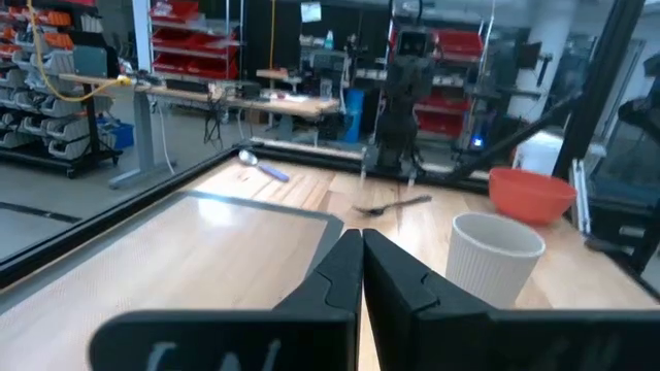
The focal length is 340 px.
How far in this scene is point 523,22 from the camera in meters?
3.69

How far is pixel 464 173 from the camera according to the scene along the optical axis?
0.72 metres

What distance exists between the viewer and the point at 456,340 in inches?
1.73

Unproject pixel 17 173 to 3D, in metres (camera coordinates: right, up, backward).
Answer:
(-2.430, 0.115, -2.542)

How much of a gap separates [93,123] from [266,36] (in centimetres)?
248.4

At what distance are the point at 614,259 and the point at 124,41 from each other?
17.622 feet

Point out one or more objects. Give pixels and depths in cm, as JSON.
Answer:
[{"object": "fork", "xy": [392, 205], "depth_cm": 61.8}]

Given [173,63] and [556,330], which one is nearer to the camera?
[556,330]

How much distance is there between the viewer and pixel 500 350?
0.04m

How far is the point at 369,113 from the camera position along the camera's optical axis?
4.31 metres

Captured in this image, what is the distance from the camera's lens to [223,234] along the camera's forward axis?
0.47m

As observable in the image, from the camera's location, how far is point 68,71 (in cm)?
227.5

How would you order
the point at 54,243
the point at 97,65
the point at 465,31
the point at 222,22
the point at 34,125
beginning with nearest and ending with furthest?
the point at 54,243 → the point at 97,65 → the point at 34,125 → the point at 465,31 → the point at 222,22

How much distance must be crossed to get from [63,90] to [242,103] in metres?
1.44

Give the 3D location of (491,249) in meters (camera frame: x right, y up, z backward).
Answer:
(0.141, -0.054, -0.295)

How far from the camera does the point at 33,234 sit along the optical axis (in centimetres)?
184.6

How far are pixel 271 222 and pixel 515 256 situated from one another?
339mm

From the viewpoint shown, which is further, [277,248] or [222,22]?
[222,22]
